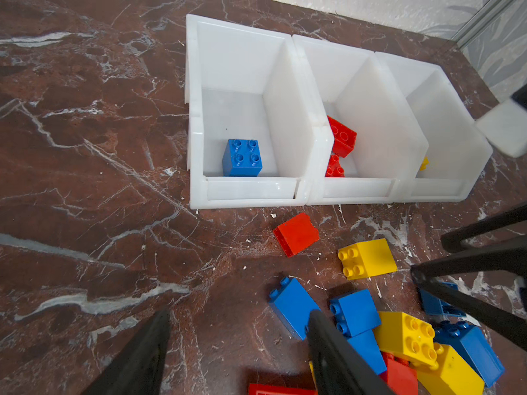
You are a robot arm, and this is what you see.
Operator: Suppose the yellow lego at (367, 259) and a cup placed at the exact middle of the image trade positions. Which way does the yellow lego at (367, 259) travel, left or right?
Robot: left
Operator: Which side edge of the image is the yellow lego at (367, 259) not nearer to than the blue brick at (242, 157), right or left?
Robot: left
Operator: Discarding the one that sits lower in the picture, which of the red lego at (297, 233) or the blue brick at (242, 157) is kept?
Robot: the blue brick
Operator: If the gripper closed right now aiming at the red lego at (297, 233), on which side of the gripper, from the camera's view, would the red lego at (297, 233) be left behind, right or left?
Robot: right
